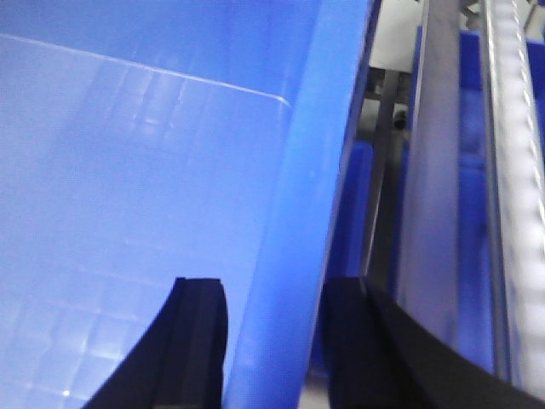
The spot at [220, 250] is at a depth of 0.27 meters.
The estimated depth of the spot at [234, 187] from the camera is 0.28 meters.
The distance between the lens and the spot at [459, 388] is 0.07 meters.
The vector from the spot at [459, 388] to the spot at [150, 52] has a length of 0.30 meters.
